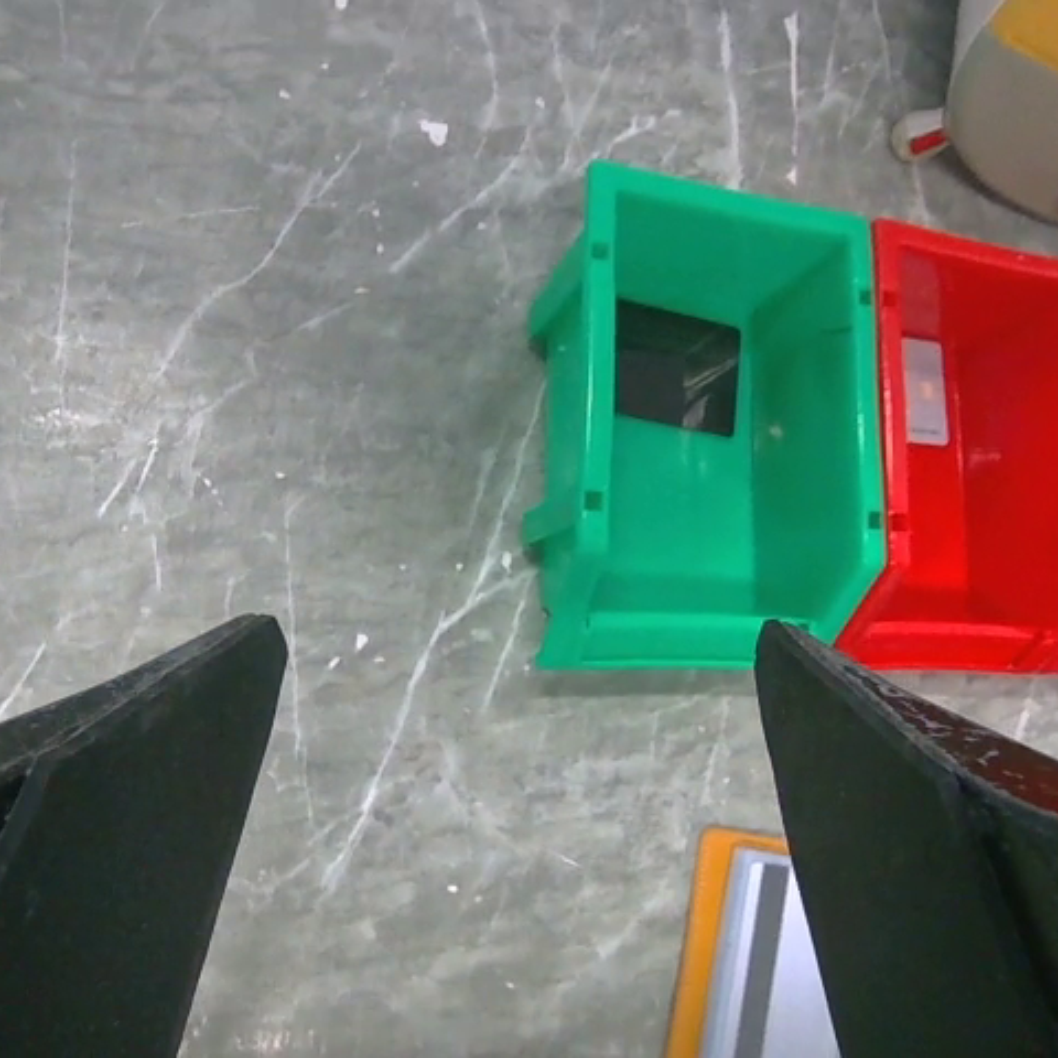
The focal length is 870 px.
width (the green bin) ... 12.8 cm
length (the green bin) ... 18.3 cm
